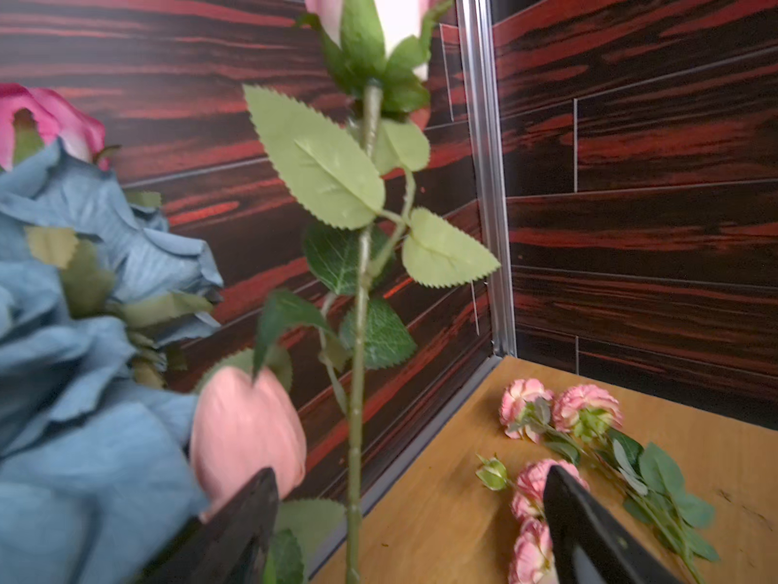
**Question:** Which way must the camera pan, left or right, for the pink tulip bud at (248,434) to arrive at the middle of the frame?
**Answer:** left

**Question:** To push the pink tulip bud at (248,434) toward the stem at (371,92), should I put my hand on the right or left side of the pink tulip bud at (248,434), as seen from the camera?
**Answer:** left

